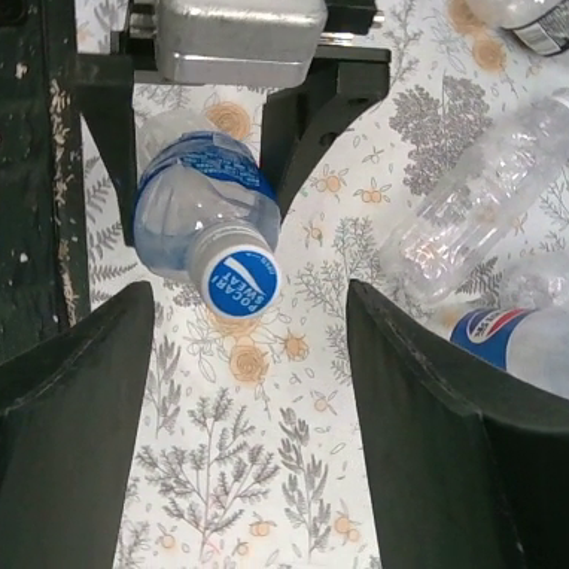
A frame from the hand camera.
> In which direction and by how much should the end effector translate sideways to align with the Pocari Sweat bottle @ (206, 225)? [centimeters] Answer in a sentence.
Measured left/right from the fingertips, the Pocari Sweat bottle @ (206, 225) sits 1.8 cm to the left.
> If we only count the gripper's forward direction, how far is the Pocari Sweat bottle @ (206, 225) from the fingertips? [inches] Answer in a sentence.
Projected onto the approach axis, the distance from the fingertips to the Pocari Sweat bottle @ (206, 225) comes to 2.6 in.
